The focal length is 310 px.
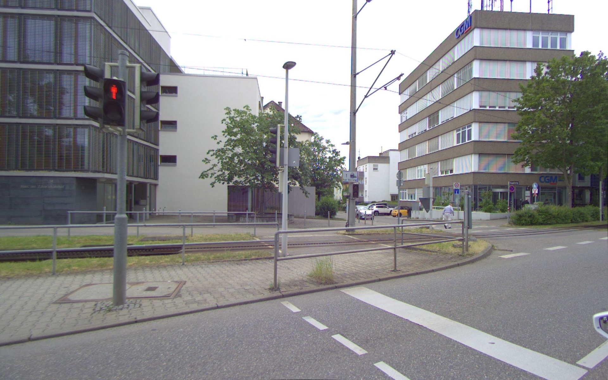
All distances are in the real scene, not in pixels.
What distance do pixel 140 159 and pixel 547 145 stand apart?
34585mm

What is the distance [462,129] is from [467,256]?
33.4 m

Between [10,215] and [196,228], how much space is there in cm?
890

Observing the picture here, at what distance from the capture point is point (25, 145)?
61.9 ft

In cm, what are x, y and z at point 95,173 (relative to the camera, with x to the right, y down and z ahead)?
(-1012, -87, 1498)

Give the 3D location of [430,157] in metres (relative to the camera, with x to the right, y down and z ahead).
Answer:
(17.35, -4.62, 43.49)

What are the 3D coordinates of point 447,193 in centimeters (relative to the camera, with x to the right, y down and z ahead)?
(1445, 7, 3180)

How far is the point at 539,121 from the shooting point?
75.0 ft

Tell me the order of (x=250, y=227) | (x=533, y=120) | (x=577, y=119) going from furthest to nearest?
1. (x=577, y=119)
2. (x=533, y=120)
3. (x=250, y=227)

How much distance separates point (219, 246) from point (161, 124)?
19.1 meters

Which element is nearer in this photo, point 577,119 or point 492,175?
point 577,119

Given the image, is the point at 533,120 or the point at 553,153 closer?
the point at 533,120

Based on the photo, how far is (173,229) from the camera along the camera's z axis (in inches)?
545

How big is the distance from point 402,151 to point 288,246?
1898 inches

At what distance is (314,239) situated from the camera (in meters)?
11.8

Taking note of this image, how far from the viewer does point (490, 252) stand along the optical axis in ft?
28.8

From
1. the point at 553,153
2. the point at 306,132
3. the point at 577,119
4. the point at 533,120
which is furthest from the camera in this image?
the point at 306,132

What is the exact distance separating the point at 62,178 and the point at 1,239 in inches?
233

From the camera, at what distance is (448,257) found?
7.54 m

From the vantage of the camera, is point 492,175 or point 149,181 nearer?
point 149,181

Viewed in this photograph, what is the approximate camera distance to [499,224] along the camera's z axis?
2048 cm

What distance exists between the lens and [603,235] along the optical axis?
1377 cm

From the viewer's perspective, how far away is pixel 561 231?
50.5 feet
